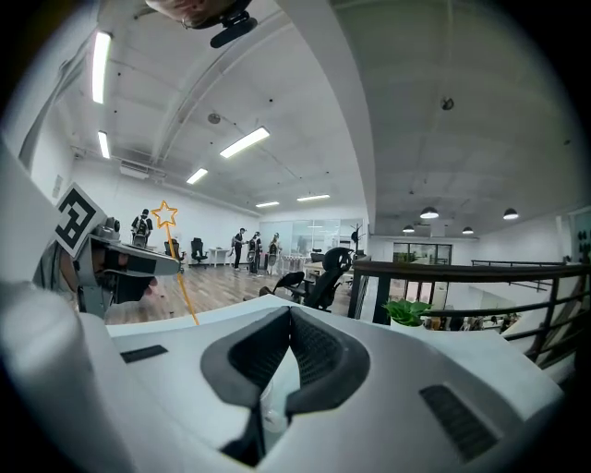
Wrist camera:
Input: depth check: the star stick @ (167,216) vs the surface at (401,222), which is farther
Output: The surface at (401,222).
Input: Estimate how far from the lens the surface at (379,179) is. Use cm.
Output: 337.7cm.
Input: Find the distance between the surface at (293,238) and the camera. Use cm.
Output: 548.1cm.
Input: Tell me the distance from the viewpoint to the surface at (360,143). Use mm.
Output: 1164mm.
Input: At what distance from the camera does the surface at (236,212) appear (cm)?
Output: 605.2cm.
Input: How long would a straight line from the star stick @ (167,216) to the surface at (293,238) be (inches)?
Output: 192.6in.
